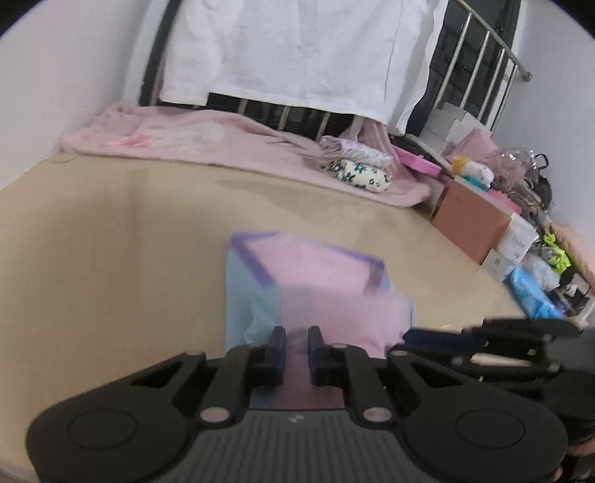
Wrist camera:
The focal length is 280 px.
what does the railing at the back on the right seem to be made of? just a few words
metal, by the look of it
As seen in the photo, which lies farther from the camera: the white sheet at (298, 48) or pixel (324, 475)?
the white sheet at (298, 48)
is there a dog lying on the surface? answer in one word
no
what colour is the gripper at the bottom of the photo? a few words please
black and dark grey
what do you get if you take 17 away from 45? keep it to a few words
28
